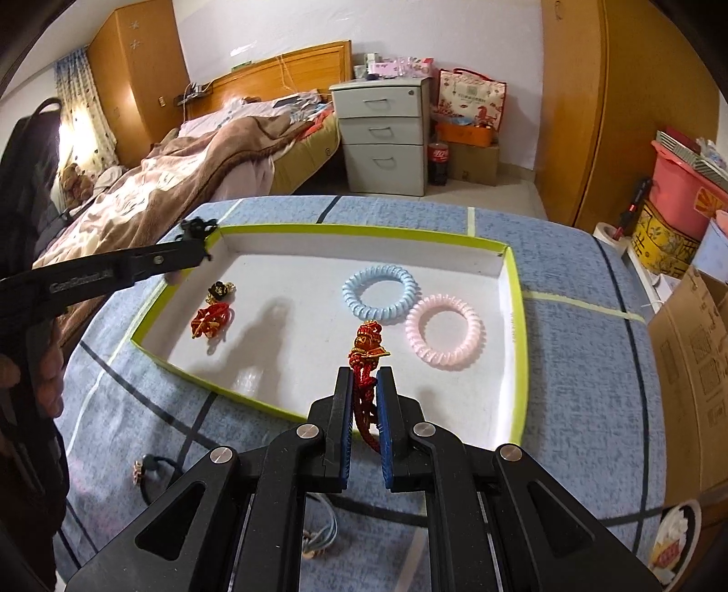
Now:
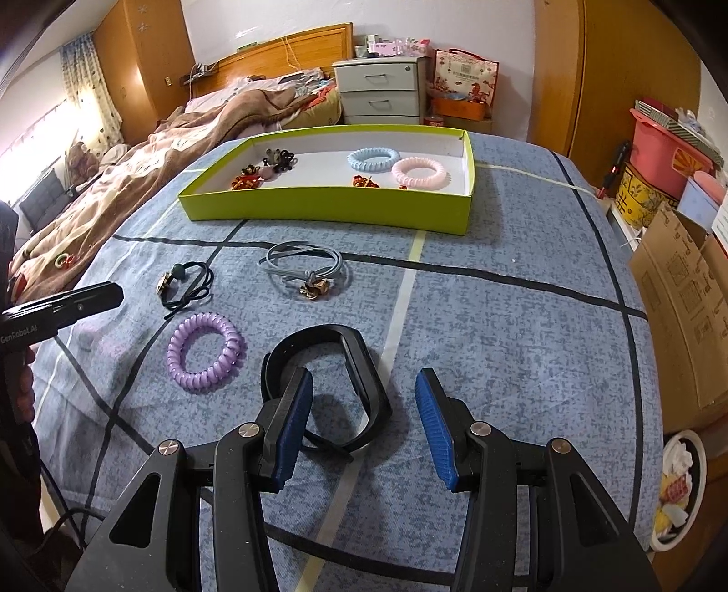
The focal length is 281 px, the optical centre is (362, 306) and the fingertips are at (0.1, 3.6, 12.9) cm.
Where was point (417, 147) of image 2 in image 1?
[438, 261]
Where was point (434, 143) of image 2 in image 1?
[461, 256]
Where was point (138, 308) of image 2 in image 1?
[119, 486]
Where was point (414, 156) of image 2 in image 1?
[435, 286]
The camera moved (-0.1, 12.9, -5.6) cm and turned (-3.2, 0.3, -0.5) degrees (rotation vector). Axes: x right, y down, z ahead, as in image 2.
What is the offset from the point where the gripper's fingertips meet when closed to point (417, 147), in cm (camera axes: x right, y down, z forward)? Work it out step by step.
Match in image 1: (438, 261)
Lens distortion: too large to triangulate
Depth by eye ≈ 26.9 cm
Right of the camera ≈ 6.1 cm
Down from the camera ≈ -17.5 cm
From the fingertips = (right, down, depth) - fingertips = (6.1, -17.5, 26.9) - (0.1, 3.6, 12.9) = (6.0, -21.1, 14.0) cm
Between the fingers? no
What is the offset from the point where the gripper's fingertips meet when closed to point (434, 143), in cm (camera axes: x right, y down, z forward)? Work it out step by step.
Match in image 1: (461, 256)
Lens distortion: too large to triangulate
Depth by eye ≈ 26.0 cm
Right of the camera ≈ 7.9 cm
Down from the camera ≈ -17.6 cm
From the fingertips = (right, down, depth) - fingertips = (7.9, -17.6, 26.0) - (0.1, 3.6, 12.9) = (7.8, -21.2, 13.1) cm
Between the fingers? no
